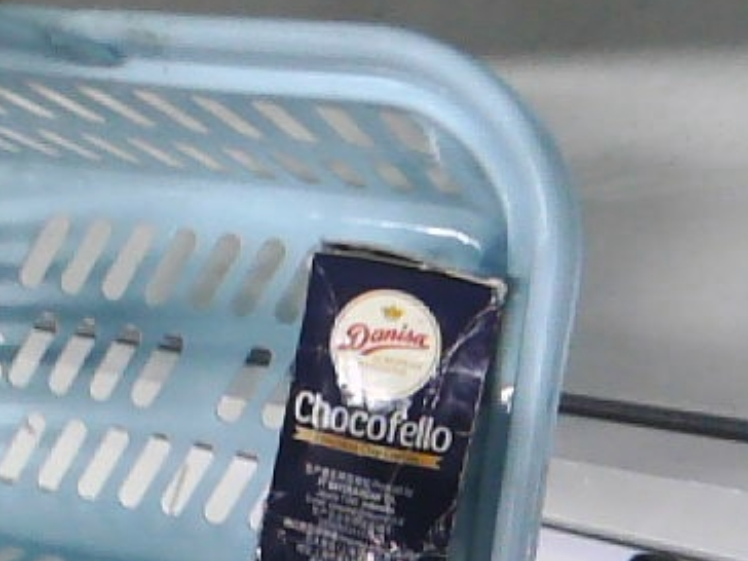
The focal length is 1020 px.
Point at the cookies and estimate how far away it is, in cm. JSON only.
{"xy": [372, 518], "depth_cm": 20.7}
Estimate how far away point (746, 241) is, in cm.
34.1
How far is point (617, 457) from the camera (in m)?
0.350
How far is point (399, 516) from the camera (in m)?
0.206
